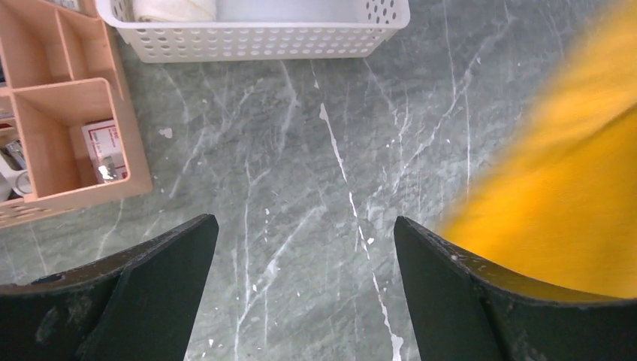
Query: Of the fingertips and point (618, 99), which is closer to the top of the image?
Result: point (618, 99)
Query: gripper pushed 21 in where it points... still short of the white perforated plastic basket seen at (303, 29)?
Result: no
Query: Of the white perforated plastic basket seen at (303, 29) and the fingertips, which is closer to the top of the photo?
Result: the white perforated plastic basket seen at (303, 29)
